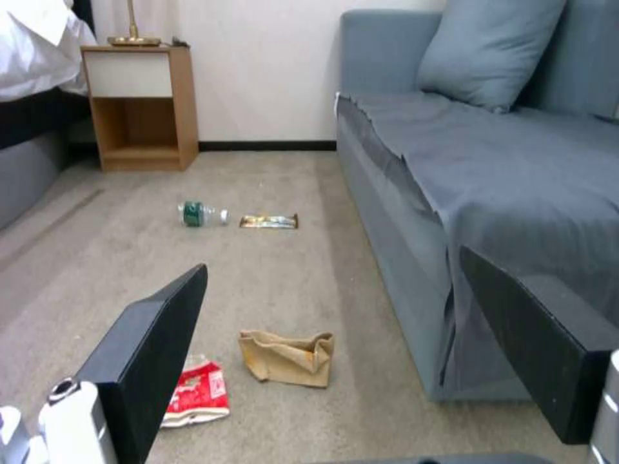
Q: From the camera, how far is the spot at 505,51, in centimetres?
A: 105.3 centimetres
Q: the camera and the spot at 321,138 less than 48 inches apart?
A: nope
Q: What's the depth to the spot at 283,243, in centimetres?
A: 102.0 centimetres
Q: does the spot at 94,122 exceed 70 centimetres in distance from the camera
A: yep
